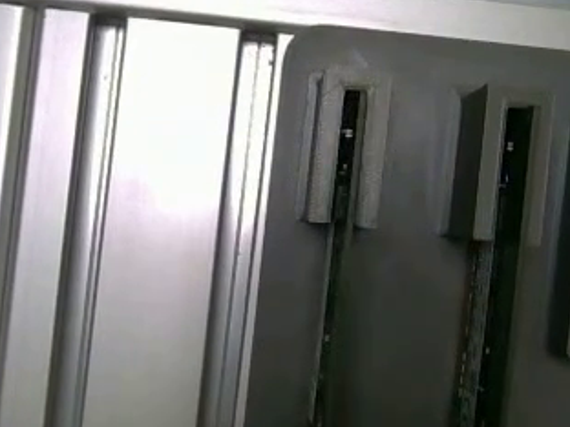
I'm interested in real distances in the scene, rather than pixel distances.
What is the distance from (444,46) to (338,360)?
0.083 metres

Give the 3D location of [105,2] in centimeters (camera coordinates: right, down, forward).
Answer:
(-4.7, -5.5, 18.6)

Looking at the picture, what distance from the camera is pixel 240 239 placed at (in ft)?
0.618

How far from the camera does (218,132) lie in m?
0.188

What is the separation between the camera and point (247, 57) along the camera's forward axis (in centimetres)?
19.0

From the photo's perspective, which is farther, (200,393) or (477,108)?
(200,393)

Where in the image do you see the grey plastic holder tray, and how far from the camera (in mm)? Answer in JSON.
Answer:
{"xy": [402, 360], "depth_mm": 180}

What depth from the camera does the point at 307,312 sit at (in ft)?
0.590

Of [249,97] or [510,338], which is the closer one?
[510,338]

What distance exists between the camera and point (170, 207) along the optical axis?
18.7 cm

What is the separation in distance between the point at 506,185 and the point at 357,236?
39 millimetres

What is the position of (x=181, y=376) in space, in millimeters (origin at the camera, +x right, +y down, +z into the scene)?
(-27, 43, 187)

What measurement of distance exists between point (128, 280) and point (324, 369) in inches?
2.18

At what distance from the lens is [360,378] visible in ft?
0.590

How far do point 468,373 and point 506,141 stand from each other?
0.058 metres

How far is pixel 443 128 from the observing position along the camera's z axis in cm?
18.0

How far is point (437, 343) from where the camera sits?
18.0 centimetres
